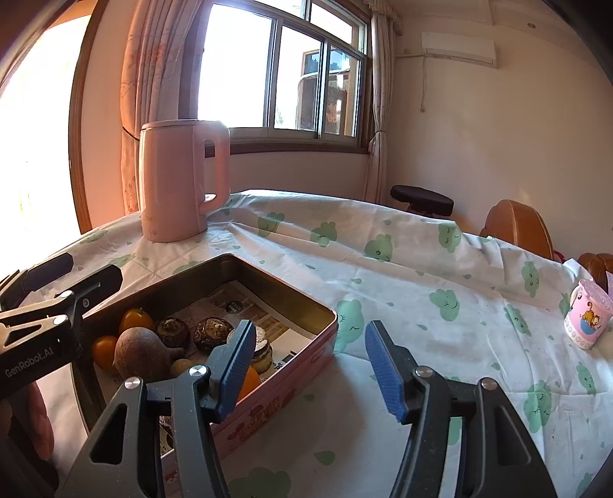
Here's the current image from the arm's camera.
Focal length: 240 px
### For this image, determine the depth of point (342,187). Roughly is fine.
2.0 m

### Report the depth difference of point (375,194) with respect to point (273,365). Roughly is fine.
2.0 m

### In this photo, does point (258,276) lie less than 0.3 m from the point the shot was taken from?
yes

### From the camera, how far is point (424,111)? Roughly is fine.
1.8 m

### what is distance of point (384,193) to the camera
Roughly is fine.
2.2 m

